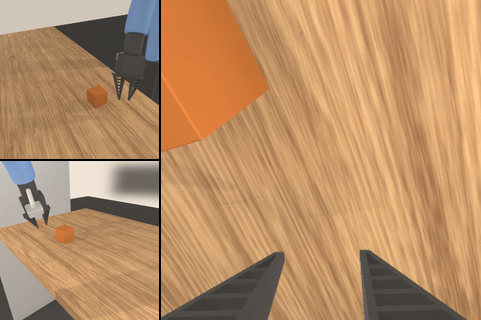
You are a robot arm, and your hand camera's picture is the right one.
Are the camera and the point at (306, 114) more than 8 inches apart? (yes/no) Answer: No.
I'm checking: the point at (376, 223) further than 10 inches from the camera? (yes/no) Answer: No.
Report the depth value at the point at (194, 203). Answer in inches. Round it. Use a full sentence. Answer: The camera's distance to the point at (194, 203) comes out to 8 inches.
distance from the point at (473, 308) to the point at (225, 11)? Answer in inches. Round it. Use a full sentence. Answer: The vector from the point at (473, 308) to the point at (225, 11) has a length of 8 inches.
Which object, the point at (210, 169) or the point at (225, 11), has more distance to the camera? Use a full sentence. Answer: Measured from the camera, the farther of the point at (210, 169) and the point at (225, 11) is the point at (210, 169).
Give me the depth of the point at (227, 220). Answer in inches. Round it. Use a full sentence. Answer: From the lens, the point at (227, 220) is about 8 inches away.
